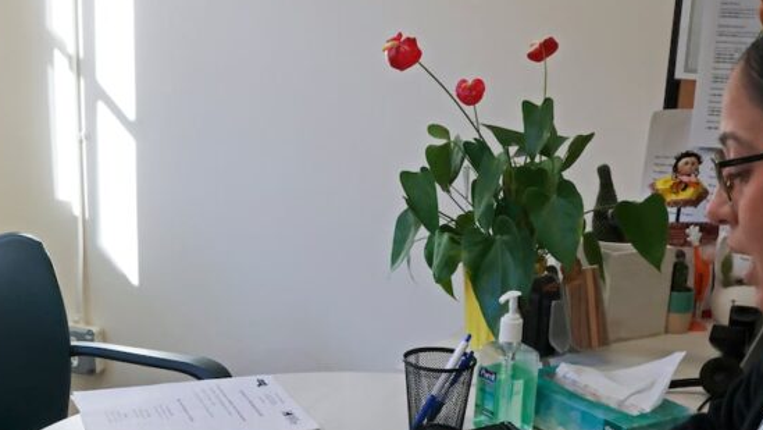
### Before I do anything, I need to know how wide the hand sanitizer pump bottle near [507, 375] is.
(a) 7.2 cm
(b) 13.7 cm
a

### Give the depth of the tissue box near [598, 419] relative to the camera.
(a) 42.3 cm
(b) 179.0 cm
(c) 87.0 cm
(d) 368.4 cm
b

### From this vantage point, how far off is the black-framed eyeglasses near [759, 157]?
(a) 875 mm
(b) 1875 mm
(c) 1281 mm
c

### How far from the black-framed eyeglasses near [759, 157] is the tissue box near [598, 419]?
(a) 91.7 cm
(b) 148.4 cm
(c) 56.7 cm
c

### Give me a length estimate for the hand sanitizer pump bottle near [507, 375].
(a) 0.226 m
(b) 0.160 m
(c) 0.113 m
b

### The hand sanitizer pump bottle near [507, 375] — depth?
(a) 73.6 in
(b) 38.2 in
a

